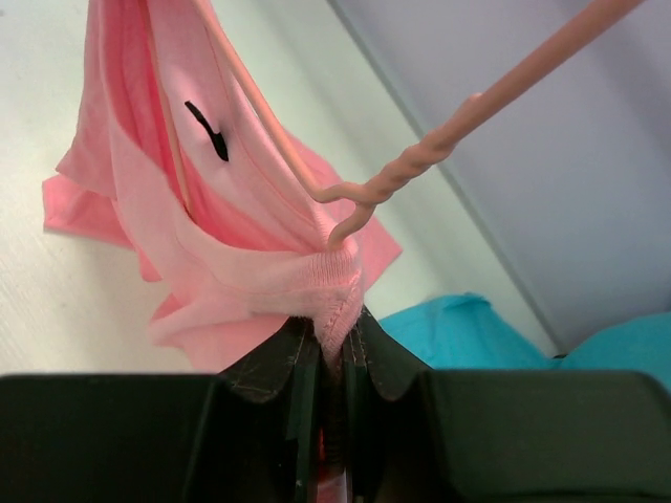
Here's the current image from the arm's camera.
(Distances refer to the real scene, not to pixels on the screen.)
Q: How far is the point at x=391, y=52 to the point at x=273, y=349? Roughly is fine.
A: 63 centimeters.
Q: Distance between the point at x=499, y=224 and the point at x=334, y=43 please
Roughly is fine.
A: 37 centimeters.
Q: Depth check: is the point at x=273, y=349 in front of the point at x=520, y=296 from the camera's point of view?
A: Yes.
